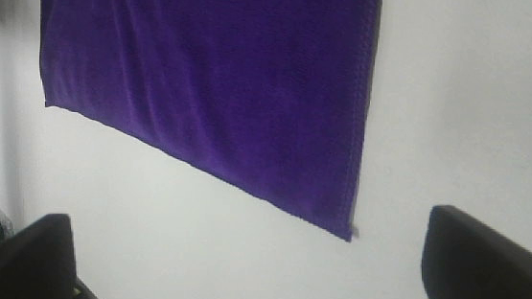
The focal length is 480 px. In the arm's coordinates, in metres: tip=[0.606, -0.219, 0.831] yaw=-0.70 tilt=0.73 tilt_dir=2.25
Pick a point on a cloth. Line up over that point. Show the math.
Cloth: pixel (330, 204)
Where the gripper would land: (400, 157)
Error right in the image ≈ -0.030 m
Error up in the image ≈ -0.029 m
Image right, in the arm's axes = (cos(yaw), sin(yaw)) = (cos(-0.70), sin(-0.70)) = (0.765, -0.644)
Image up, in the arm's axes = (-sin(yaw), cos(yaw)) = (0.644, 0.765)
Move = error right * image right + error up * image up = -0.030 * (0.765, -0.644) + (-0.029) * (0.644, 0.765) = (-0.042, -0.003) m
New position = tip + move = (0.606, -0.219) + (-0.042, -0.003) = (0.564, -0.222) m
Length of the move = sqrt((-0.042)^2 + (-0.003)^2) = 0.042 m
Lined up to begin with (within 0.02 m)? 0.042 >= 0.02, so no
